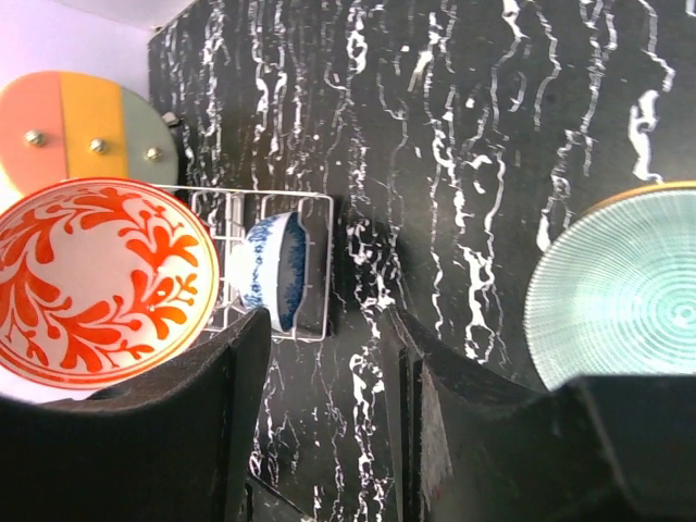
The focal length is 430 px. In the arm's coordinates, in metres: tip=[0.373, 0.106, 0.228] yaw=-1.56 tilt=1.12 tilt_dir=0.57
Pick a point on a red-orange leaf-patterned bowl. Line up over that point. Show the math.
Red-orange leaf-patterned bowl: pixel (110, 282)
Going straight down, the gripper lands at: (557, 287)
Gap right in the image ≈ -0.156 m
Gap up in the image ≈ 0.007 m
Image right, in the arm's axes = (cos(yaw), sin(yaw)) = (cos(-1.56), sin(-1.56)) = (0.011, -1.000)
Image up, in the arm's axes = (-sin(yaw), cos(yaw)) = (1.000, 0.011)
Move = gap right × image right + gap up × image up = -0.156 × (0.011, -1.000) + 0.007 × (1.000, 0.011) = (0.005, 0.156) m
Target = tip + move = (0.373, 0.106) + (0.005, 0.156) = (0.378, 0.262) m
Length of the move = √(0.005² + 0.156²) = 0.156 m
Lined up before the move (within 0.02 m)? 0.156 ≥ 0.02, so no
